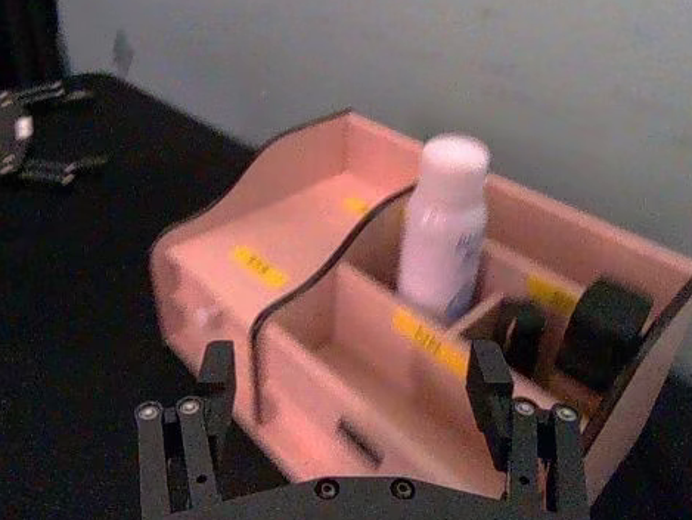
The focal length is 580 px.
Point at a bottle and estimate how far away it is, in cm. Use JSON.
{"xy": [444, 217], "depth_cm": 30.5}
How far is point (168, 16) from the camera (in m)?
0.771
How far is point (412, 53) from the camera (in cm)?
51.1
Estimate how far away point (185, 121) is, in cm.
78.9
